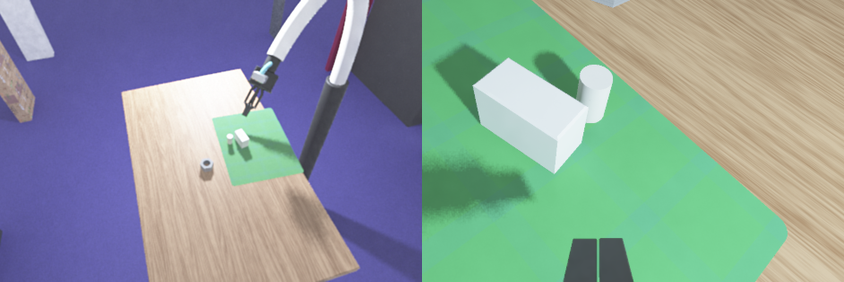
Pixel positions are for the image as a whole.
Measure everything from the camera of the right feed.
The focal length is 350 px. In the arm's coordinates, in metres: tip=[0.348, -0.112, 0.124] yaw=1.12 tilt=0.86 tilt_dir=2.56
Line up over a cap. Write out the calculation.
Cap: pixel (594, 91)
Going straight down, the gripper lands at: (584, 276)
Gap right in the image ≈ 0.001 m
Gap up in the image ≈ 0.090 m
Image right, in the arm's axes = (cos(yaw), sin(yaw)) = (cos(1.12), sin(1.12)) = (0.436, 0.900)
Image up, in the arm's axes = (-sin(yaw), cos(yaw)) = (-0.900, 0.436)
Move = gap right × image right + gap up × image up = 0.001 × (0.436, 0.900) + 0.090 × (-0.900, 0.436) = (-0.081, 0.040) m
Target = tip + move = (0.348, -0.112) + (-0.081, 0.040) = (0.267, -0.072) m
Length of the move = √((-0.081)² + 0.040²) = 0.090 m
Lined up already (within 0.02 m)? 0.090 ≥ 0.02, so no
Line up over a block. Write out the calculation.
Block: pixel (530, 114)
Going straight down, the gripper lands at: (584, 276)
Gap right in the image ≈ -0.031 m
Gap up in the image ≈ 0.066 m
Image right, in the arm's axes = (cos(yaw), sin(yaw)) = (cos(1.12), sin(1.12)) = (0.436, 0.900)
Image up, in the arm's axes = (-sin(yaw), cos(yaw)) = (-0.900, 0.436)
Move = gap right × image right + gap up × image up = -0.031 × (0.436, 0.900) + 0.066 × (-0.900, 0.436) = (-0.073, 0.001) m
Target = tip + move = (0.348, -0.112) + (-0.073, 0.001) = (0.275, -0.111) m
Length of the move = √((-0.073)² + 0.001²) = 0.073 m
Lined up already (within 0.02 m)? 0.073 ≥ 0.02, so no
